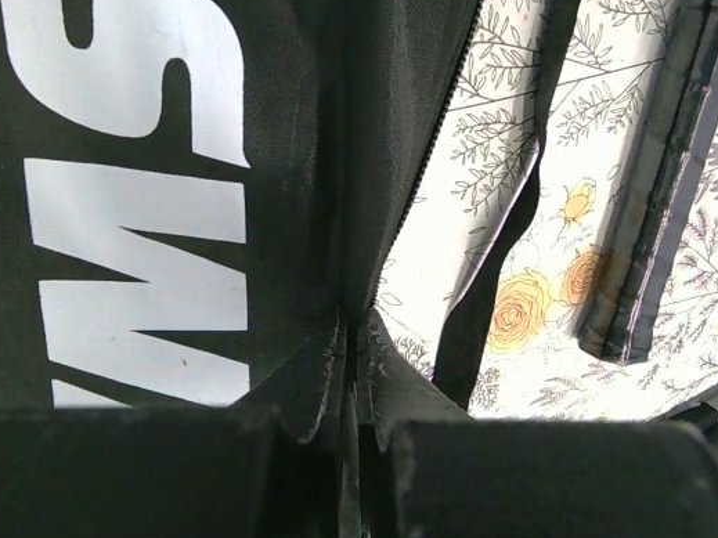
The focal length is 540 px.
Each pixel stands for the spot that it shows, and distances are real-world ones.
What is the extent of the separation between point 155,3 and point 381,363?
0.340ft

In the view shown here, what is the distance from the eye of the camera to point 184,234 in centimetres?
15.4

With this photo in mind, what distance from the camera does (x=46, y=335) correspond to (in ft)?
0.50

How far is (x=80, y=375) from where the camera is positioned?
0.529 feet

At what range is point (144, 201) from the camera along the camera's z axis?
146mm

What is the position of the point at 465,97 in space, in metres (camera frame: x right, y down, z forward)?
(0.036, -0.059, 0.182)

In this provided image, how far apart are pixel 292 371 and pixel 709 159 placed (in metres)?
0.25

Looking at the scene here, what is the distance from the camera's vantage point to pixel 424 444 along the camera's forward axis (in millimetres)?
34

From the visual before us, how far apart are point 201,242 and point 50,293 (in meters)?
0.04

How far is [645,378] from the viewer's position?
0.30 m

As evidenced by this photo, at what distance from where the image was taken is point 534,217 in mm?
217

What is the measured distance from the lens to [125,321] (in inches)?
6.19

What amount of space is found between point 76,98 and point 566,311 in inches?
8.32

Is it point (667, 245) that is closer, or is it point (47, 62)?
point (47, 62)

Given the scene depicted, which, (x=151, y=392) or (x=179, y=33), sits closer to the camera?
(x=179, y=33)

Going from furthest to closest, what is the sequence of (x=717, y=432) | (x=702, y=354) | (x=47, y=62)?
(x=717, y=432) > (x=702, y=354) > (x=47, y=62)

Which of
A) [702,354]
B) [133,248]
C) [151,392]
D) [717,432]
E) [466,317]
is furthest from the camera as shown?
[717,432]

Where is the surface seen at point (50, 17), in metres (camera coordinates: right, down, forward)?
(-0.072, -0.059, 0.122)

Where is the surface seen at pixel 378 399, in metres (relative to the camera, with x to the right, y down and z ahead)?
(0.003, 0.021, 0.086)

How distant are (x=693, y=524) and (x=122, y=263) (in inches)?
5.81

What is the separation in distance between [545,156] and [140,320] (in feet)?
0.52

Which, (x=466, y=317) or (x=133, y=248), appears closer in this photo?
(x=133, y=248)

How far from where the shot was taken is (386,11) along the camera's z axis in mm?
146
